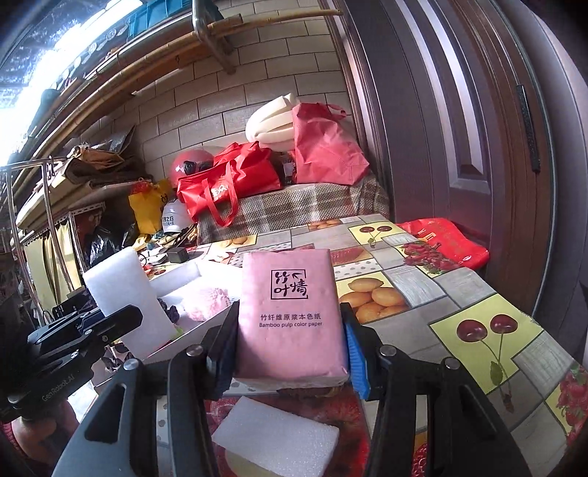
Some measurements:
Which one's further back, the spot at (197, 95) or the pink tissue pack @ (290, 312)? spot at (197, 95)
Which one is deeper in the image, the spot at (238, 194) or the spot at (183, 230)? spot at (183, 230)
Find the distance between the spot at (302, 127) and the camera. Measure in inches. Number only. 28.6
